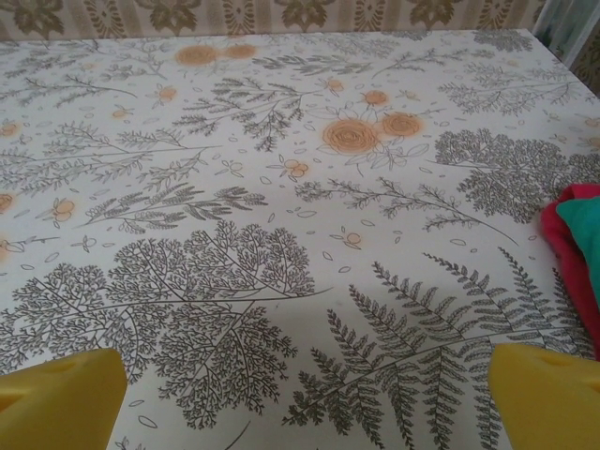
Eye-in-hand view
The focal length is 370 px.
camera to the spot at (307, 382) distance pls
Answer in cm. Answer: 15.8 cm
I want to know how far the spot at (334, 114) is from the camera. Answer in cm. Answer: 28.2 cm
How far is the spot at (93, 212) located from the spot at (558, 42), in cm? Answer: 48.5 cm
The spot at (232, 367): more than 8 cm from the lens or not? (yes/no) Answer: Yes
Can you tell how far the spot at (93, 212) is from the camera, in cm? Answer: 21.9 cm
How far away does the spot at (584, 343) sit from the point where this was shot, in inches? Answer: 6.6 in
